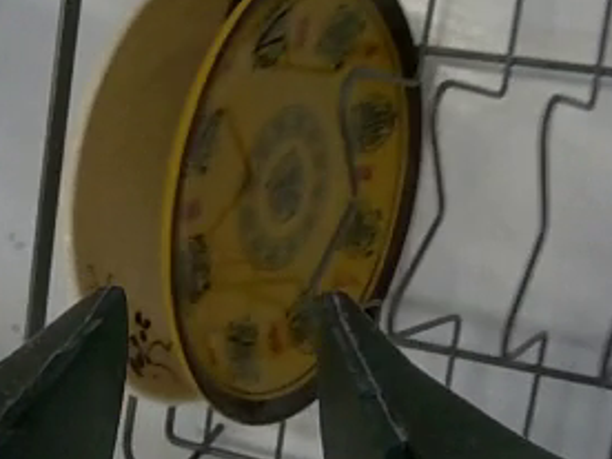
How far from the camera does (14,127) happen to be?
381 mm

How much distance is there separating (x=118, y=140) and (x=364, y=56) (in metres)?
0.106

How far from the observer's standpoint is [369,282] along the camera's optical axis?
0.322 m

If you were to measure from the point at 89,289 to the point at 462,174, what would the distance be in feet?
0.554

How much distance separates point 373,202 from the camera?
312 millimetres

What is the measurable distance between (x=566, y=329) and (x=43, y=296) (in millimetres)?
219

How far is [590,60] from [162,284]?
0.620 feet

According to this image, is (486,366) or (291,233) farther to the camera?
(486,366)

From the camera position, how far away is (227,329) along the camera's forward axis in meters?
0.253

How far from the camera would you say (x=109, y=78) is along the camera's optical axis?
0.708 ft

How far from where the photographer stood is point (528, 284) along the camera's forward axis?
338 millimetres

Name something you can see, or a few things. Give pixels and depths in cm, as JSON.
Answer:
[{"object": "upright cream plate", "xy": [127, 196], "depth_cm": 22.1}, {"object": "upright mustard plate", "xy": [293, 207], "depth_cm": 27.4}]

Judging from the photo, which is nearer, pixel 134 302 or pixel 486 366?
pixel 134 302

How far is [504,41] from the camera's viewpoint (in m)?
0.331

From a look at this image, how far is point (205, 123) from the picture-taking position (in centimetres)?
23.3

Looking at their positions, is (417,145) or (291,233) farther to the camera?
(417,145)

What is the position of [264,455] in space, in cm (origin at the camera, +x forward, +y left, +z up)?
(37.0, 1.8, -9.5)

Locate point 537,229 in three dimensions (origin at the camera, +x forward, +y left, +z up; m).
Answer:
(0.335, -0.087, 0.000)
